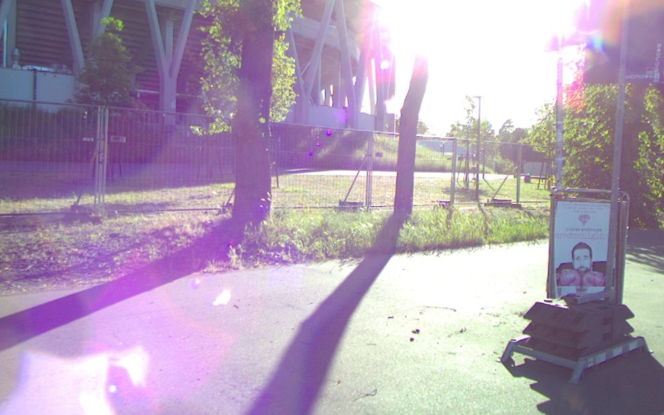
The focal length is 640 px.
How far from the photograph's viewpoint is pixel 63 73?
5251 centimetres

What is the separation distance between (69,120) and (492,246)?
43.2 m

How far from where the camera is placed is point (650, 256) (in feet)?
34.4

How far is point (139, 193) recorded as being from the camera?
1769cm

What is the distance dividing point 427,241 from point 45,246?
5.78m

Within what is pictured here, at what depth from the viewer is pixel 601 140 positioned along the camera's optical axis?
18153 millimetres

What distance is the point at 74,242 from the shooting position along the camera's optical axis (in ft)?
26.6

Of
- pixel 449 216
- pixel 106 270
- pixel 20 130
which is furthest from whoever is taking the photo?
pixel 20 130

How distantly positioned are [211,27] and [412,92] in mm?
4467

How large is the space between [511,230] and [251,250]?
19.2ft

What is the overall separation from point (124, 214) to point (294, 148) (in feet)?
144

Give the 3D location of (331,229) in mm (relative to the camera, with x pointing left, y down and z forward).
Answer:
(30, 325, 10327)

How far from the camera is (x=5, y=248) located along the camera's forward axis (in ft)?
25.0

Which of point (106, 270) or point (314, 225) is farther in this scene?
point (314, 225)

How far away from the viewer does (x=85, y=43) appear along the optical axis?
72.2 feet

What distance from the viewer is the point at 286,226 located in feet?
33.7

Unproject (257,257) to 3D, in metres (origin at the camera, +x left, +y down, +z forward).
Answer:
(0.98, 0.62, 8.43)

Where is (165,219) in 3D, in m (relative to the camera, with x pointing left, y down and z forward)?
(2.94, 0.20, 11.15)

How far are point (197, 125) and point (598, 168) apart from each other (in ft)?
37.7

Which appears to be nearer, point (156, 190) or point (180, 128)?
point (156, 190)

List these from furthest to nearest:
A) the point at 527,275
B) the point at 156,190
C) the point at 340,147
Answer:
the point at 340,147, the point at 156,190, the point at 527,275

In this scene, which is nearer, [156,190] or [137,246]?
[137,246]

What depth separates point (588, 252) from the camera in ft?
19.5
